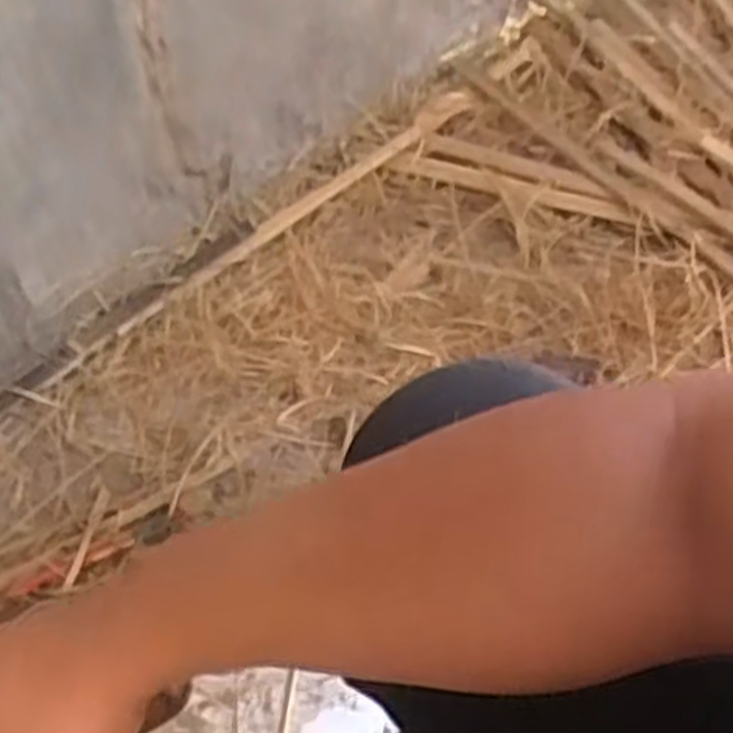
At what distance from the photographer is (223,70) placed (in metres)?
0.995

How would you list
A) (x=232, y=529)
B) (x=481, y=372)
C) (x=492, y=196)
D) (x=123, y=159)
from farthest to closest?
1. (x=492, y=196)
2. (x=123, y=159)
3. (x=481, y=372)
4. (x=232, y=529)

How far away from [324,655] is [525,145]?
0.822m

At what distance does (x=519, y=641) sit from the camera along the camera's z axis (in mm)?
357

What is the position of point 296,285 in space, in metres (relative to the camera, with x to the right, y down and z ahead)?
(-0.064, -0.074, 1.007)

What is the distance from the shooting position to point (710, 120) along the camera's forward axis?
1.092 m

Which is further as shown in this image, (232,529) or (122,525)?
(122,525)

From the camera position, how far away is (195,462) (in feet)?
2.973

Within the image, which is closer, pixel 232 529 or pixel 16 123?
pixel 232 529

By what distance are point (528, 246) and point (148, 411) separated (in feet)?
1.339

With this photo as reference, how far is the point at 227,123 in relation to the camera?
103.4 centimetres

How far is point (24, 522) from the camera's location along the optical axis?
91.0cm

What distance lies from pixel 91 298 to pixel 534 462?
0.732 metres

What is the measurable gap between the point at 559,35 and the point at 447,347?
43.9 cm

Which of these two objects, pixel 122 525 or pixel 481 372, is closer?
pixel 481 372

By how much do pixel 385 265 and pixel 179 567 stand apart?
0.720 meters

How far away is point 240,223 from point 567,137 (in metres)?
0.356

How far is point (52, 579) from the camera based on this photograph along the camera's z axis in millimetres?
862

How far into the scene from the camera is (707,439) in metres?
0.336

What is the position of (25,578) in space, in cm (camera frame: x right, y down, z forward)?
(-28.2, 17.9, 87.5)

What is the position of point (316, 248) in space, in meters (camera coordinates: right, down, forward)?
(-0.047, -0.116, 1.065)

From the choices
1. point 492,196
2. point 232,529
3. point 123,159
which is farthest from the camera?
point 492,196

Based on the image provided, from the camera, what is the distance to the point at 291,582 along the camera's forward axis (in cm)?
36.6
